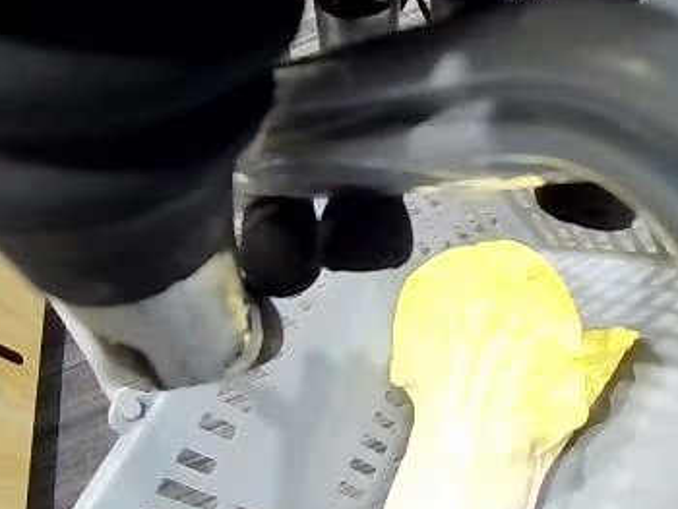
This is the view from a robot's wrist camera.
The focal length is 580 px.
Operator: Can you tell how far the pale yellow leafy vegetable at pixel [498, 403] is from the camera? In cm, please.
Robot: 30.9 cm
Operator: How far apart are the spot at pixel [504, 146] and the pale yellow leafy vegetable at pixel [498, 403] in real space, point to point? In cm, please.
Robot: 26.0 cm
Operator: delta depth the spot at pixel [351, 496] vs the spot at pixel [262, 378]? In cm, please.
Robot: 4.7 cm
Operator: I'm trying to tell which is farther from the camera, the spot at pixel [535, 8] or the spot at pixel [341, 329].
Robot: the spot at pixel [341, 329]
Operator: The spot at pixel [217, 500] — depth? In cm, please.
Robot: 26.7 cm
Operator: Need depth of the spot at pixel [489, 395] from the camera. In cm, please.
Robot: 31.0 cm
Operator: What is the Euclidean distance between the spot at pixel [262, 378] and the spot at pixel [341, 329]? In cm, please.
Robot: 5.2 cm
